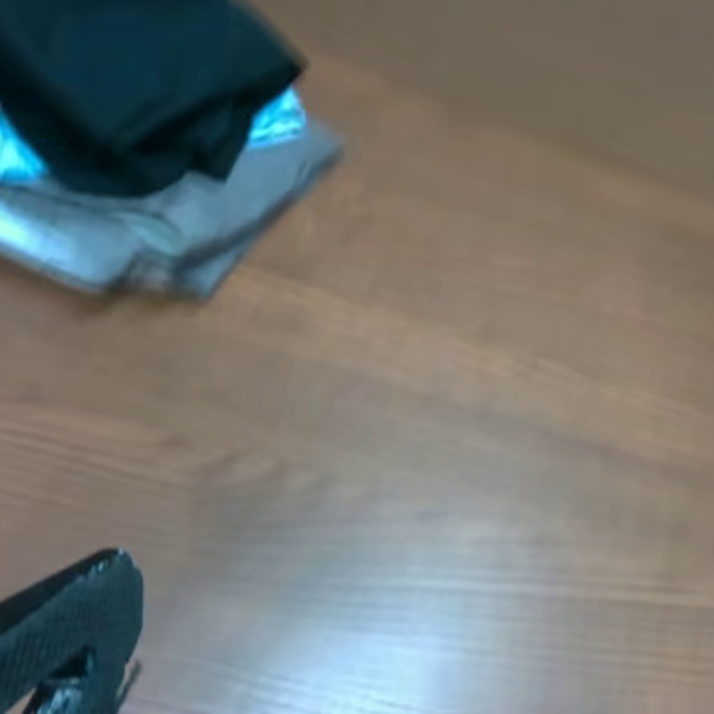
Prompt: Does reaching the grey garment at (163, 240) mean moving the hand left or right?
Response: Left

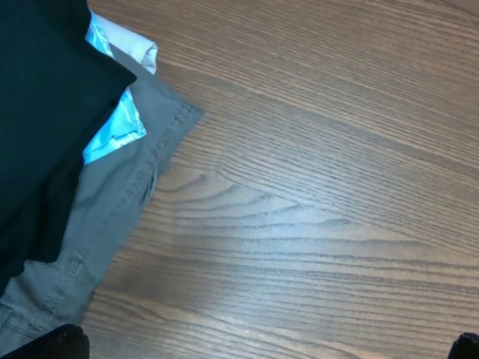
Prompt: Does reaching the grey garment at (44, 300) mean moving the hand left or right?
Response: Left

